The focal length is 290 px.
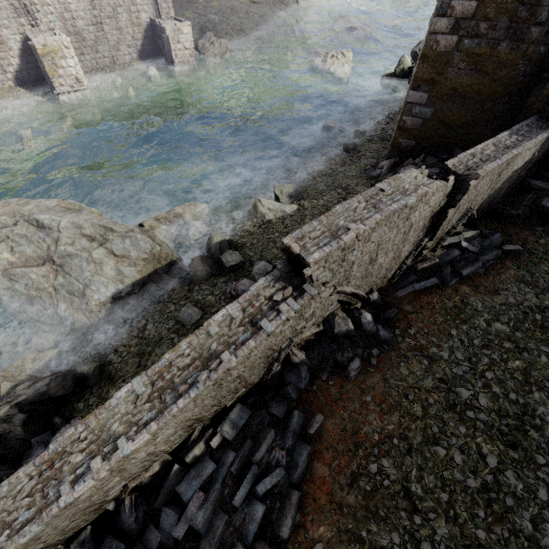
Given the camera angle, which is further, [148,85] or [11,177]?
[148,85]

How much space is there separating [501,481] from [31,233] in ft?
47.7

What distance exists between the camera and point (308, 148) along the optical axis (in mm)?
17084

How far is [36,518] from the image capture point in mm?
3962

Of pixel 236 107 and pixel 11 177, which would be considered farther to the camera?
pixel 236 107

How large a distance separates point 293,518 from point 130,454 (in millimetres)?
3087

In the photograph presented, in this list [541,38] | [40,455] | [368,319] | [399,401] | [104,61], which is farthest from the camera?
[104,61]

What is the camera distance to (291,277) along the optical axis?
5.72 metres

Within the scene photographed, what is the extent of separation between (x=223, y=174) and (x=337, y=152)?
667 centimetres

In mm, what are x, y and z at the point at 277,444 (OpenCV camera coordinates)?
(55, 3395, 5732)

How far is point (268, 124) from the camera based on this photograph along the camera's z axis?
2083 centimetres

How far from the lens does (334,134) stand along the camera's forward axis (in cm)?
1782

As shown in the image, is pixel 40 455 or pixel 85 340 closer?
pixel 40 455

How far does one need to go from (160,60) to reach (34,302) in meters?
25.3

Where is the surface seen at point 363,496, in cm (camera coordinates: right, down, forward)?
(161, 405, 526)

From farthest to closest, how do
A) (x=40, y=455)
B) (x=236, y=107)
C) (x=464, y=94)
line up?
1. (x=236, y=107)
2. (x=464, y=94)
3. (x=40, y=455)

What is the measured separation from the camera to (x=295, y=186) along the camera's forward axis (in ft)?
41.4

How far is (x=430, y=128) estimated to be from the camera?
11.6 m

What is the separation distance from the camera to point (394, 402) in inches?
244

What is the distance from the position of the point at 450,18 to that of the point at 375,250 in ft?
28.9

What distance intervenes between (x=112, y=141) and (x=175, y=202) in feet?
28.4

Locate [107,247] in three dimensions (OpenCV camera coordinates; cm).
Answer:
(-567, -93, 965)

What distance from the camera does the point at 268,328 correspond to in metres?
5.13
